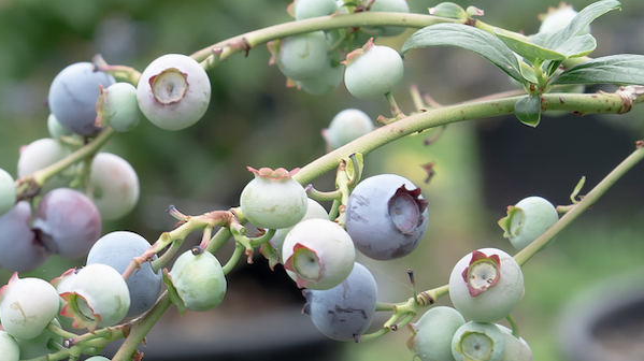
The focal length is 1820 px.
- the ripe blue blueberry at (386, 217) depth estimate: 334 millimeters.
- the ripe blue blueberry at (386, 217) physical width: 15 millimeters.
